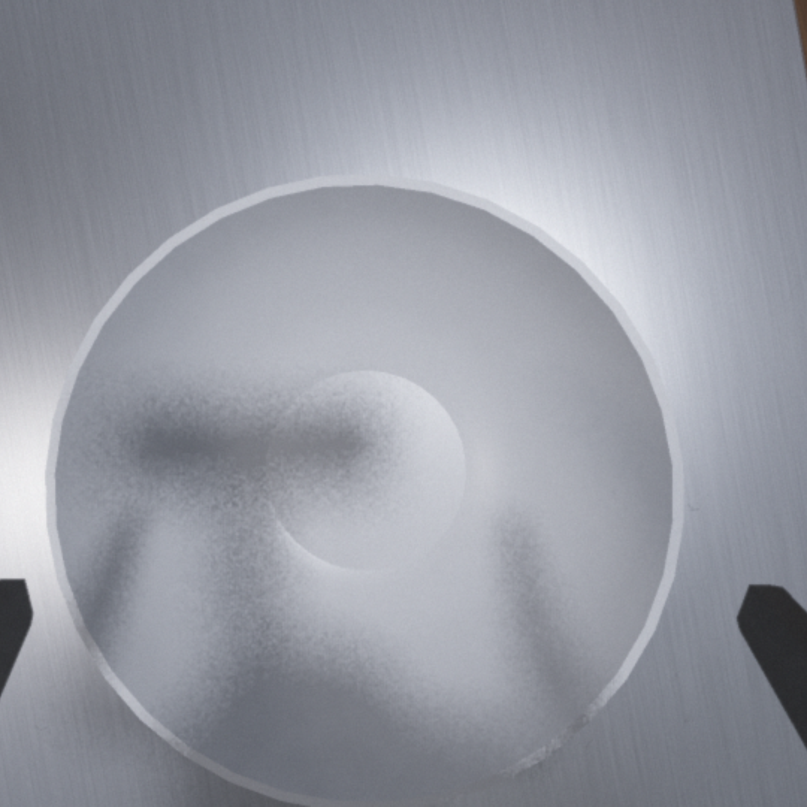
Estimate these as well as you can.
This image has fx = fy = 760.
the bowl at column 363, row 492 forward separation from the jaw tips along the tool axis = 14 cm
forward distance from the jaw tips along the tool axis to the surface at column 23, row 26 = 24 cm
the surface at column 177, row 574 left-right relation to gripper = left
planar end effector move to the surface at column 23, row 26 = left by 13 cm, up by 7 cm
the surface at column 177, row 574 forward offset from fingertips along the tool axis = 12 cm
